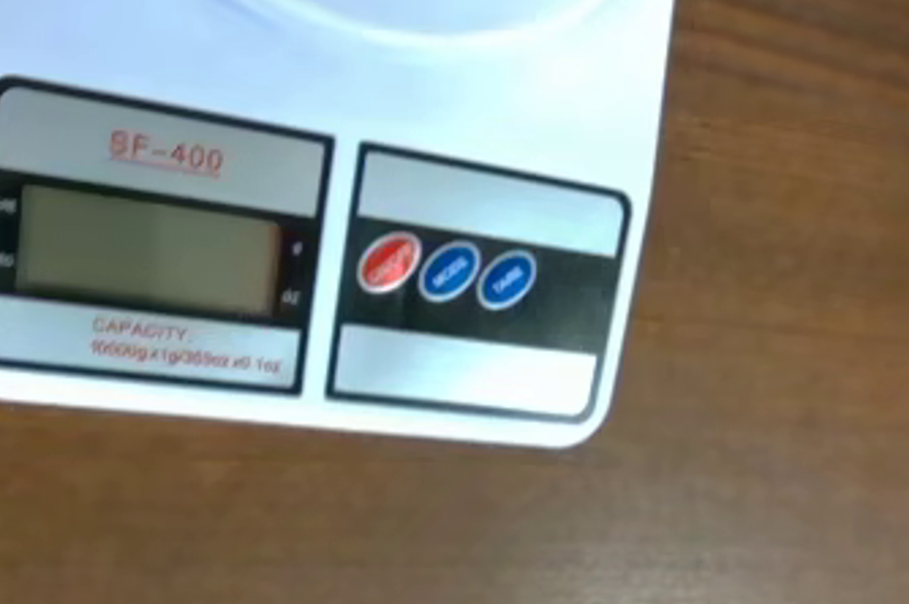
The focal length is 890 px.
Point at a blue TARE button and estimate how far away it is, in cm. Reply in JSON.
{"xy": [450, 270], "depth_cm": 20.0}
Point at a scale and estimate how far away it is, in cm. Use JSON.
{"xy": [303, 156], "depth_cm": 18.6}
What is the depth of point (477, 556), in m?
0.229
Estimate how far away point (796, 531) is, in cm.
25.9
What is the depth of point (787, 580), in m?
0.260
